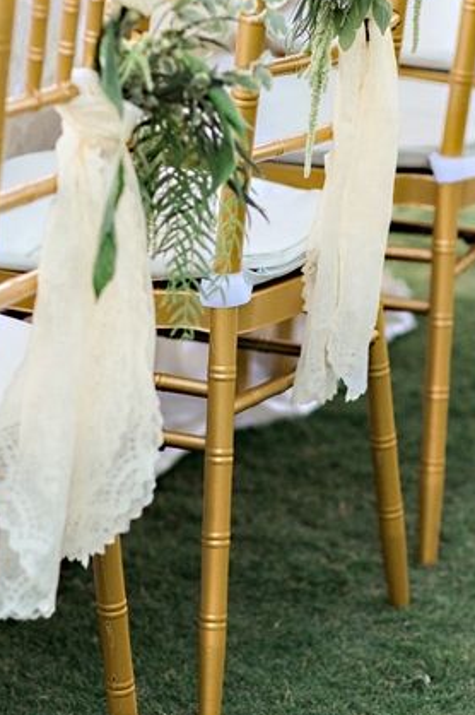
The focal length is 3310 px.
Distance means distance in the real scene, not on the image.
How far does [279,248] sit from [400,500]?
61 cm

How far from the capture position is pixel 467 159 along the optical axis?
437 centimetres

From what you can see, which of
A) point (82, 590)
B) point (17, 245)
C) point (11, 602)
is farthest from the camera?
point (82, 590)

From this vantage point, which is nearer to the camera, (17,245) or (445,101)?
(17,245)

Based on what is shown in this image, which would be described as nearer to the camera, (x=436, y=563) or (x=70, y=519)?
(x=70, y=519)

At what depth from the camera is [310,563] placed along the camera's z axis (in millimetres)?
4480

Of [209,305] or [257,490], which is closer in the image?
[209,305]

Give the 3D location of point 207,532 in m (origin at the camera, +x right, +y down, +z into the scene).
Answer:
(-0.03, 0.19, 3.68)

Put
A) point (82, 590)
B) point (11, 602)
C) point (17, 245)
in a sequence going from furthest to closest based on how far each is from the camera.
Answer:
point (82, 590)
point (17, 245)
point (11, 602)

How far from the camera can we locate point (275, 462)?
4.98 m

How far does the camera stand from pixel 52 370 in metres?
2.83

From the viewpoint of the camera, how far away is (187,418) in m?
5.09

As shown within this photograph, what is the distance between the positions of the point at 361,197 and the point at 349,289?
11 centimetres

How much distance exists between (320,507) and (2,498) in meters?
1.92

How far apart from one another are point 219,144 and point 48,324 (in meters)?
0.22

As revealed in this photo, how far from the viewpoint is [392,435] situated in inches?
166

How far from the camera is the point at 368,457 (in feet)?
16.5

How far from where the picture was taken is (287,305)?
12.3 feet

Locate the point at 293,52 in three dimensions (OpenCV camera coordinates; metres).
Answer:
(0.06, -0.34, 3.70)

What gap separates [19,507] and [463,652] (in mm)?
1355

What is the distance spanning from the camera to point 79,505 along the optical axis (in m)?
2.99

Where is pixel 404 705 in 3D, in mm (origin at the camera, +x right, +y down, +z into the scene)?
(196, 410, 3900)

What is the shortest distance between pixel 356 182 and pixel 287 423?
61.4 inches
